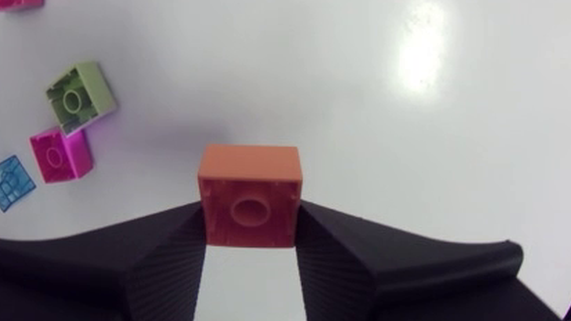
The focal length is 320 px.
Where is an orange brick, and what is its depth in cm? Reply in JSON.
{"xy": [250, 197], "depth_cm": 9.3}
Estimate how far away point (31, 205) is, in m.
0.21
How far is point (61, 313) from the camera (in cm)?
3.4
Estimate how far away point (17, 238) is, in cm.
22.3
